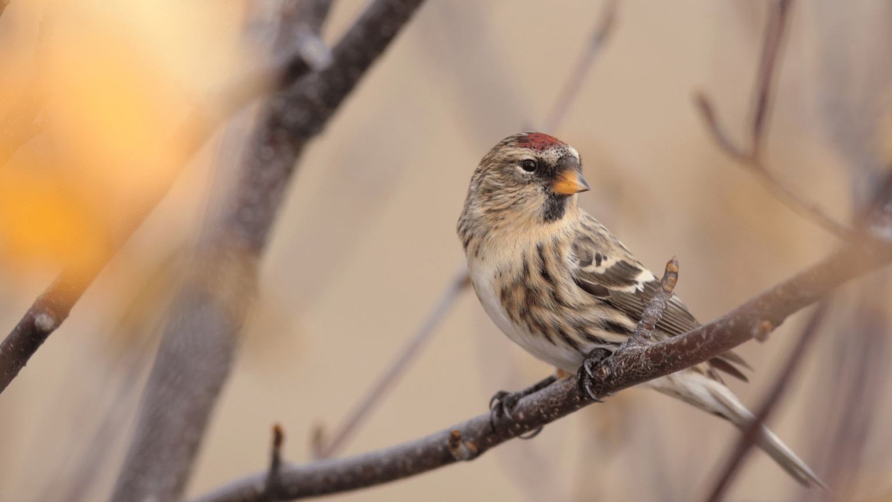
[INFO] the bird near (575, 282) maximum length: 4.7 in
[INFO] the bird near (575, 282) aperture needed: 2.2 in
